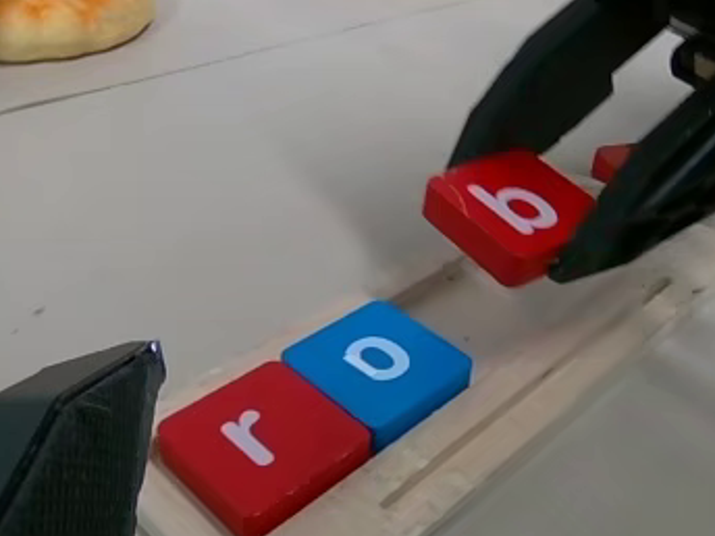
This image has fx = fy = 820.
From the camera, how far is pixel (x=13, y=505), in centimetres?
~6.4 centimetres
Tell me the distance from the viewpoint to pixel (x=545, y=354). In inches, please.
~8.0 inches
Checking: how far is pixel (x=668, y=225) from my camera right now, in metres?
~0.168 metres
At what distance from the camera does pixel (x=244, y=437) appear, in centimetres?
~16.5 centimetres
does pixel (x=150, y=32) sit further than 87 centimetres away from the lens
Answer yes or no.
no
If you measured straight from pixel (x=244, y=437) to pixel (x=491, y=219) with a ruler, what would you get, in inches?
~2.8 inches
